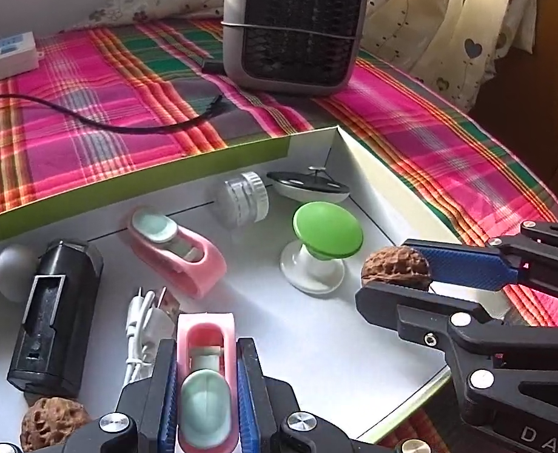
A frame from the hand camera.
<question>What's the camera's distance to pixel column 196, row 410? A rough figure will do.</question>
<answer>about 0.09 metres</answer>
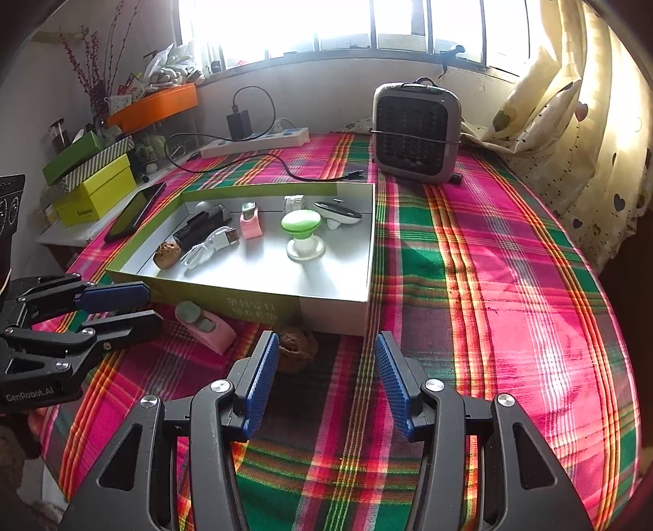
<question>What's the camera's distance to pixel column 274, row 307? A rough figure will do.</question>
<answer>about 0.15 metres</answer>
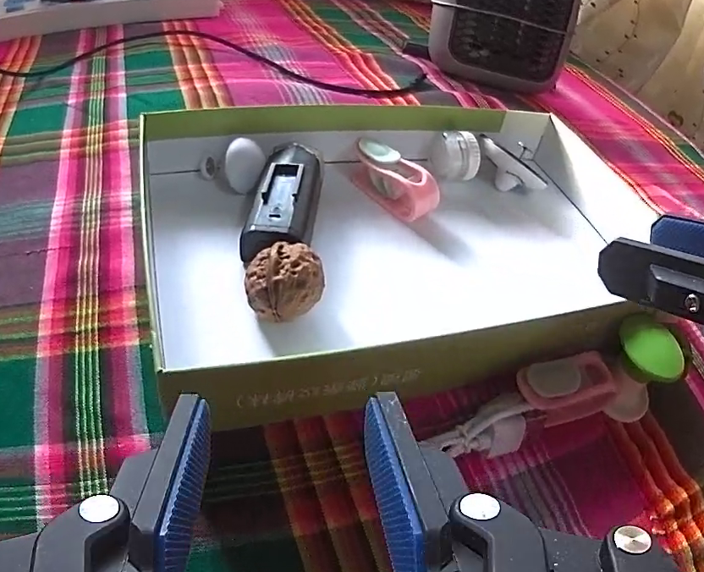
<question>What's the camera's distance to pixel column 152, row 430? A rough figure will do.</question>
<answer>about 0.15 metres</answer>
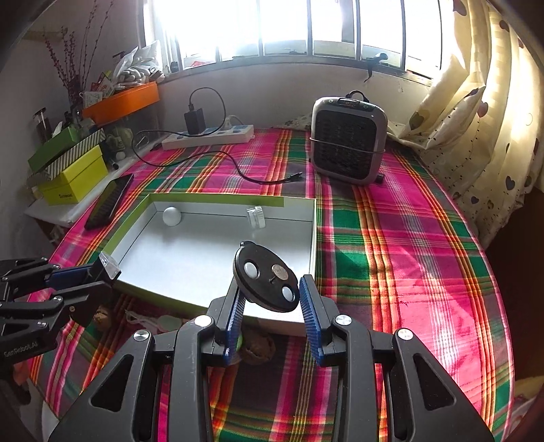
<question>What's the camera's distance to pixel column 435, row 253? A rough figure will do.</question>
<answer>about 0.20 metres</answer>
